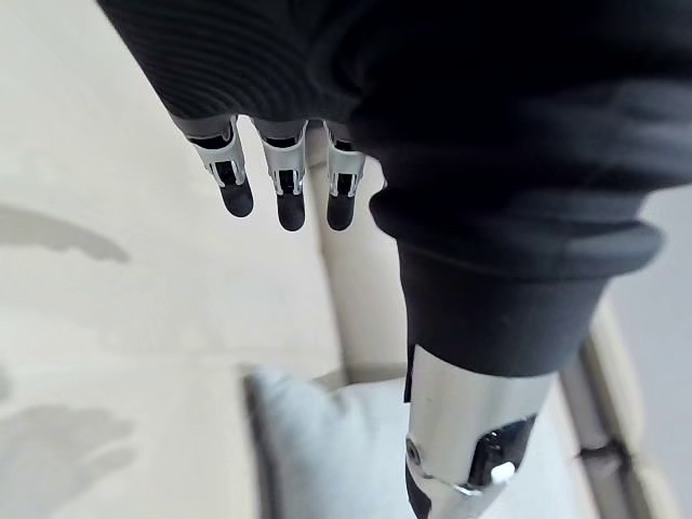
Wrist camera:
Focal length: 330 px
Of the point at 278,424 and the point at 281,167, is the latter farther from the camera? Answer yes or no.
no
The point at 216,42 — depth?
roughly 6.2cm
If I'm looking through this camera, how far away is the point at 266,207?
roughly 42.9cm
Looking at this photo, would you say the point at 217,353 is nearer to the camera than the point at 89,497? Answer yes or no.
no
